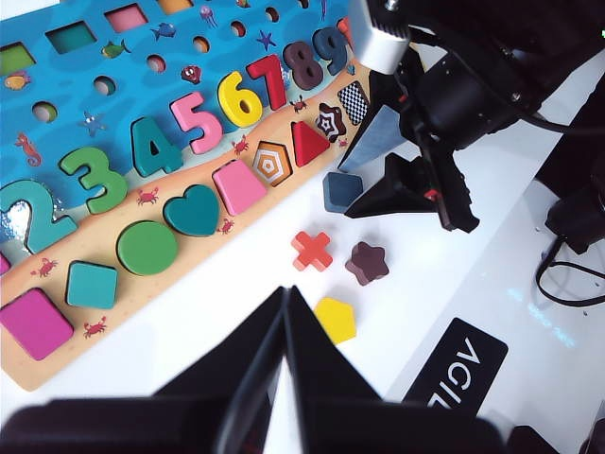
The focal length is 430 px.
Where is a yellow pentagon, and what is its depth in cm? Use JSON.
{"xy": [335, 314], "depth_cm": 29.8}
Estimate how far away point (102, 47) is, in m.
0.258
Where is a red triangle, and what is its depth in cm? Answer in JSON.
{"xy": [309, 144], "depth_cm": 33.5}
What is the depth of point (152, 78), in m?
0.273
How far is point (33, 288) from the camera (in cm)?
22.6
